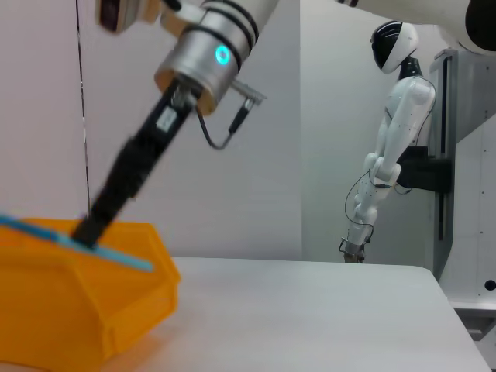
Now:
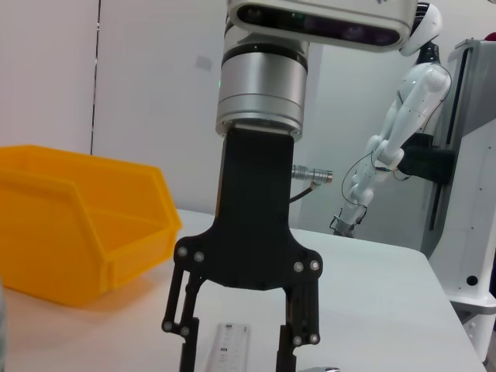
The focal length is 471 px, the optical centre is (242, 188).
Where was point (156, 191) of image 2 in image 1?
[151, 248]
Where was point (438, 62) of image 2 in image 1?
[420, 75]
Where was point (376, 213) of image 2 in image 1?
[384, 230]
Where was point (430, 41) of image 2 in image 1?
[409, 56]
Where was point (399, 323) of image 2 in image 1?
[408, 348]
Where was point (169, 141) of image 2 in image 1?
[164, 191]
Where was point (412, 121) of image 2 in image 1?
[404, 135]
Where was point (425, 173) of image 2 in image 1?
[425, 185]
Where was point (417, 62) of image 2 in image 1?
[399, 77]
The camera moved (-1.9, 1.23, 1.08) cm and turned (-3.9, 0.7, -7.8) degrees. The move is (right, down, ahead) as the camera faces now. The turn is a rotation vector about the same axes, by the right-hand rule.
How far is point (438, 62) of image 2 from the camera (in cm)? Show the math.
Same point in image 1: (420, 75)
Lens distortion: small
Without the rotation = (420, 75) rotated by (3.9, -0.7, 7.8) degrees = (432, 67)
Shift in x = 432 - 438 = -6 px, too small to triangulate
Depth by eye ~ 188.4 cm
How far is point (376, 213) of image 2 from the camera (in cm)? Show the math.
Same point in image 1: (384, 230)
Lens distortion: small
Without the rotation = (384, 230) rotated by (3.9, -0.7, 7.8) degrees = (372, 216)
Shift in x = 372 - 376 = -4 px, too small to triangulate
Depth by eye ~ 220.9 cm
